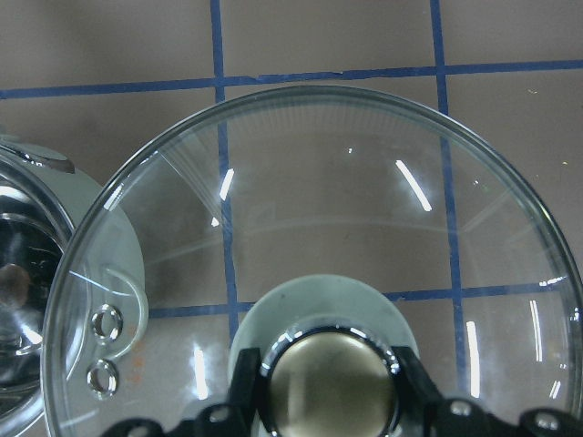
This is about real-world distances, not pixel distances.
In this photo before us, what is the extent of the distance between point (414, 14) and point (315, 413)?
17.23 inches

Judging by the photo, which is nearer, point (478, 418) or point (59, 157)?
point (478, 418)

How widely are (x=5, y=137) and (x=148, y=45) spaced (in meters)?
0.168

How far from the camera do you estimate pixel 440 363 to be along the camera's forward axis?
0.438 metres

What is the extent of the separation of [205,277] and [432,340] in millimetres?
245

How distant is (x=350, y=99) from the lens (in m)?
0.192

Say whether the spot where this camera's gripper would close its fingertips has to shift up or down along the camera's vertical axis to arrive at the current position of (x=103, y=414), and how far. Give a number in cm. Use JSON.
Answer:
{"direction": "down", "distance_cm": 3.9}

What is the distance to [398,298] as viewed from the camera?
1.440 ft

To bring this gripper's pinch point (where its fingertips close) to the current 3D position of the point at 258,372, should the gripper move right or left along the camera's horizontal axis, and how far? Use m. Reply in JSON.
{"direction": "left", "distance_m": 0.024}

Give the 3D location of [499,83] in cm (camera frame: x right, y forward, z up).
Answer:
(21.6, 44.9, 14.2)

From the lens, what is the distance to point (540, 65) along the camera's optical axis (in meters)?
0.450

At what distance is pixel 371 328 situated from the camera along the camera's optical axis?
141mm

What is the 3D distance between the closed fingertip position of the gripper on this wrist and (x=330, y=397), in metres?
0.027

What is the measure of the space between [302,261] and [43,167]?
0.248m

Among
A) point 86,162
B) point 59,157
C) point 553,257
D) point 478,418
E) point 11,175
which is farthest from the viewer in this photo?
point 86,162

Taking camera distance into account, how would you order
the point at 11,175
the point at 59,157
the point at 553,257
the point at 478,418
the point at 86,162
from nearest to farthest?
the point at 478,418, the point at 553,257, the point at 11,175, the point at 59,157, the point at 86,162

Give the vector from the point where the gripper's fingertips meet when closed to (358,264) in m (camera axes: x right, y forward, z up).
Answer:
(0.054, 0.281, 0.009)

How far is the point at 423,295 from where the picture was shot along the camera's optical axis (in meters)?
0.440

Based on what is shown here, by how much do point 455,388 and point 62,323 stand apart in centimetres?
38.6

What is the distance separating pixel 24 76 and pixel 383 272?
1.406 ft

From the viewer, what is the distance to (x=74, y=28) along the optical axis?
442 mm

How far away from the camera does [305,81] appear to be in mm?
447

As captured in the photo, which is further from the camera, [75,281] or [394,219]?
[394,219]

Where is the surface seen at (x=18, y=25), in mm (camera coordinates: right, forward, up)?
(-294, 441, 202)

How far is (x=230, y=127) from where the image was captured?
0.680ft

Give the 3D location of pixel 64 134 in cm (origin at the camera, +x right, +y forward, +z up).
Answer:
(-24.3, 43.8, 8.5)

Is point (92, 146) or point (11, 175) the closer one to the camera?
point (11, 175)
